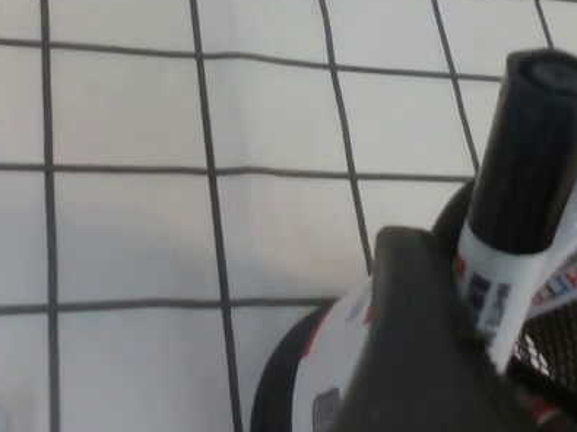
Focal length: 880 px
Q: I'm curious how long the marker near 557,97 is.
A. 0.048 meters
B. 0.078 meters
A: A. 0.048 meters
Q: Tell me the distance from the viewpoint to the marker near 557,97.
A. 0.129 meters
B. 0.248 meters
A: A. 0.129 meters
